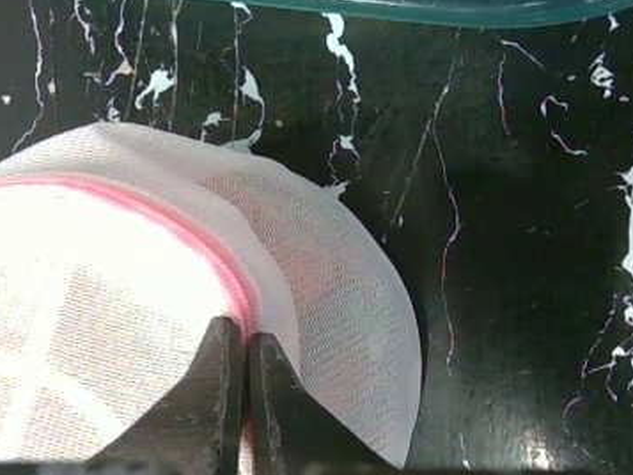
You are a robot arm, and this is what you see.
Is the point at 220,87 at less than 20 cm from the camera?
no
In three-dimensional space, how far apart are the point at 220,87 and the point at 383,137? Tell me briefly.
Just about 7.0 cm.
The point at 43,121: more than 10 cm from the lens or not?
yes
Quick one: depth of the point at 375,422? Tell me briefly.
Approximately 17.6 cm.
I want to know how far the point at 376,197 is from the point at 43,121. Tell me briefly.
Approximately 15.7 cm.
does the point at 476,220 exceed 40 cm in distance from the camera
no
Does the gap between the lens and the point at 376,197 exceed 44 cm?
no
